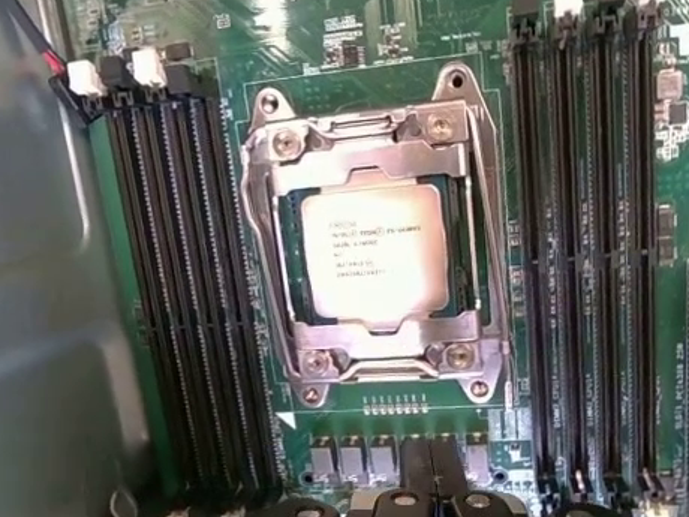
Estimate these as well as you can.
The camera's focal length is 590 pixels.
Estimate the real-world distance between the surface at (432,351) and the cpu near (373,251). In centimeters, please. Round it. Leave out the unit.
4
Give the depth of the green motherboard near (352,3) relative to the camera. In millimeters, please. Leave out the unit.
176
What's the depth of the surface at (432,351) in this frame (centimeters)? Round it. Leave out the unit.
18
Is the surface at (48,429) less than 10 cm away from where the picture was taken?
no
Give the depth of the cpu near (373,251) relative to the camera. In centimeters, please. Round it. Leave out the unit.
18
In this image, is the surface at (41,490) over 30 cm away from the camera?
no
